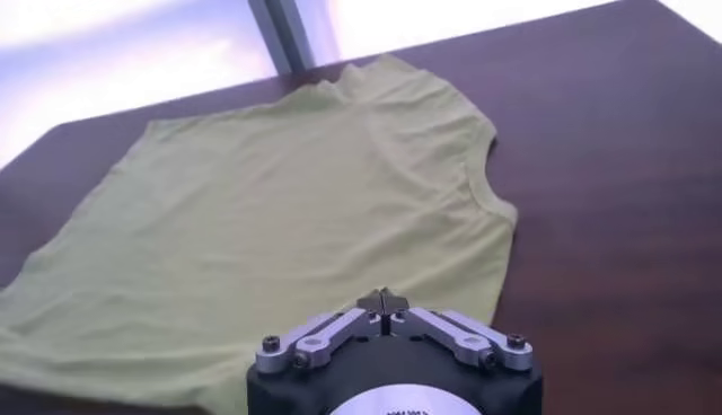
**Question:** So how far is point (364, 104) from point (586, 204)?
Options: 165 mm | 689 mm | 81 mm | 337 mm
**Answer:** 337 mm

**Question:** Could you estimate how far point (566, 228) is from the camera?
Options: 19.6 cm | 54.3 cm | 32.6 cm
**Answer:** 32.6 cm

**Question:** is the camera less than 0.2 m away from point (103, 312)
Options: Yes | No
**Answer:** No

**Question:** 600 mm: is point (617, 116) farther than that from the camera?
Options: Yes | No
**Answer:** No

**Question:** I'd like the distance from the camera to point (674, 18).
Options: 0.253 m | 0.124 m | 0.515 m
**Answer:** 0.515 m

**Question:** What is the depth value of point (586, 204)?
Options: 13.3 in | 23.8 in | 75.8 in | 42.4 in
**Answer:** 13.3 in

